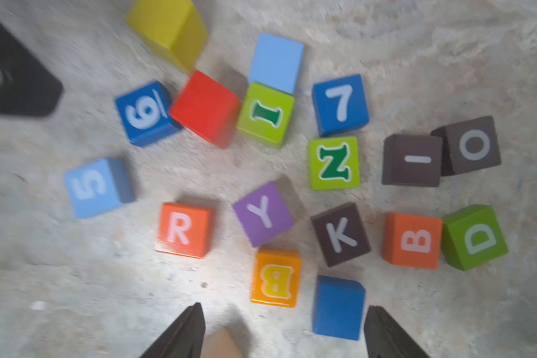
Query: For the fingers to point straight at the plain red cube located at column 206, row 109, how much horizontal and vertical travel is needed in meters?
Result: 0.046 m to the left and 0.066 m up, roughly.
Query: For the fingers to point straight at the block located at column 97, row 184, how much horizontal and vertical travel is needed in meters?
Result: 0.120 m to the left and 0.024 m up, roughly.
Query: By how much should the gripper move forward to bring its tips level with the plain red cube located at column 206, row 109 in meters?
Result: Still 0.073 m.
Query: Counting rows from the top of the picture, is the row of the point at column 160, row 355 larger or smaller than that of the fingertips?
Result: The row number is larger for the point at column 160, row 355.
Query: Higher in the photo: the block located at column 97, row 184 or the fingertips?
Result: The block located at column 97, row 184 is higher in the photo.
